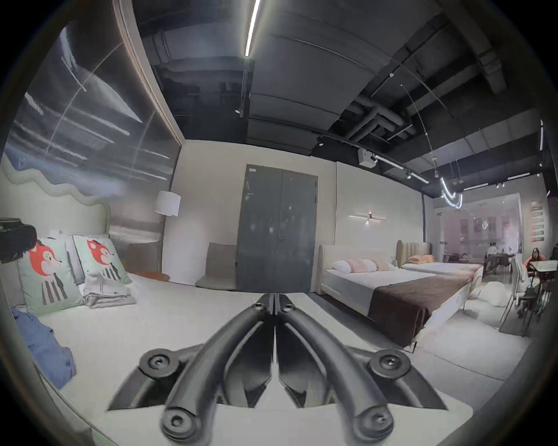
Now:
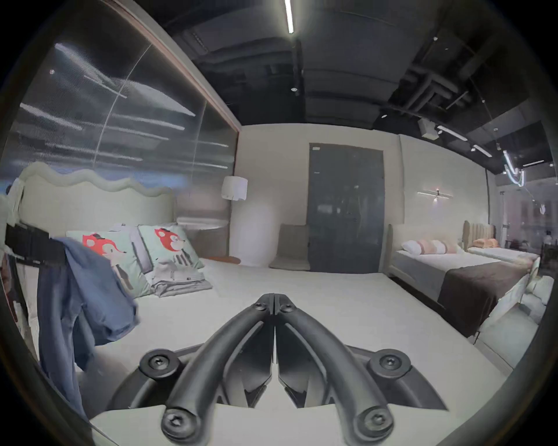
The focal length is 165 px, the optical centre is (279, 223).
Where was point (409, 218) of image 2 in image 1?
[340, 239]
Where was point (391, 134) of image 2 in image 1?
[328, 161]
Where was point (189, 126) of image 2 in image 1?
[134, 132]
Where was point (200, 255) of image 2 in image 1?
[128, 270]
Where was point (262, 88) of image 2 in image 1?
[213, 103]
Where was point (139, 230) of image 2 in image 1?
[74, 240]
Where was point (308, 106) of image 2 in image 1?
[250, 128]
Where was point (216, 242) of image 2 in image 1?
[146, 257]
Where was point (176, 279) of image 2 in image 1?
[105, 292]
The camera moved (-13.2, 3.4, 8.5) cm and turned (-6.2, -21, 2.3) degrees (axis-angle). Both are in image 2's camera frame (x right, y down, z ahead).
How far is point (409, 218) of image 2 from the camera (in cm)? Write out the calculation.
Same point in image 1: (340, 239)
Lens distortion: too large to triangulate
Depth by eye: about 246.1 cm
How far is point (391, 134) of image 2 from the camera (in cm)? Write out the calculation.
Same point in image 1: (328, 161)
Lens distortion: too large to triangulate
Depth by eye: about 247.6 cm
